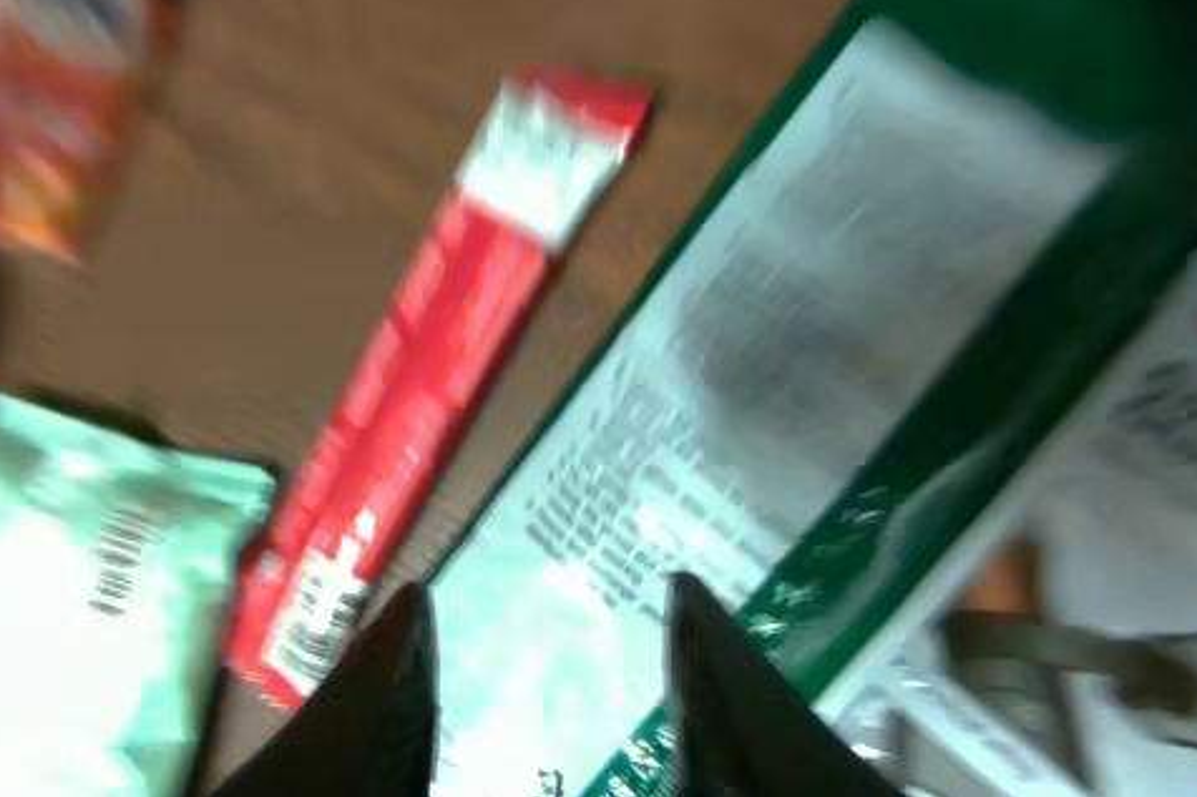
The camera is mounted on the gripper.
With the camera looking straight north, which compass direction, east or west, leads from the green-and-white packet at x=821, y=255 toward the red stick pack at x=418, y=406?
West

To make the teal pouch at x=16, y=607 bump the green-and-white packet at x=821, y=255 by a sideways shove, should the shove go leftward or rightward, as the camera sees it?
Rightward

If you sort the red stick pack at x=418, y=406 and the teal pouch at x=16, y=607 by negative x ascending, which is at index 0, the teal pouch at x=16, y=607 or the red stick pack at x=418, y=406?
The red stick pack

